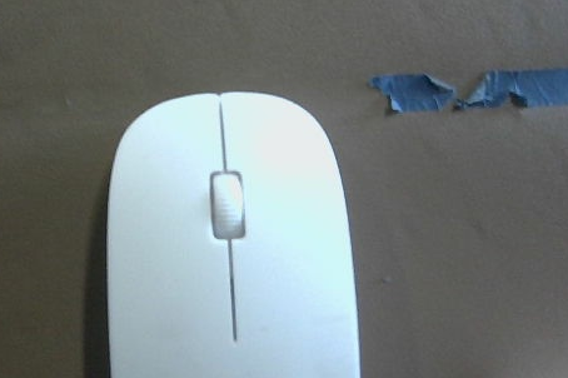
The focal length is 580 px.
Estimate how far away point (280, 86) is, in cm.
15.3
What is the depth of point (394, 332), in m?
0.153
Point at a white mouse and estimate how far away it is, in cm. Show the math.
Position in the image: (234, 326)
Endpoints: (108, 255), (350, 255)
Size in pixels = 350 - 108 = 242 px
Actual size ≈ 5.5 cm
Depth = focal length × actual size / size in pixels = 580 × 5.5 / 242 = 13.2 cm
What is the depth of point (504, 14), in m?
0.154
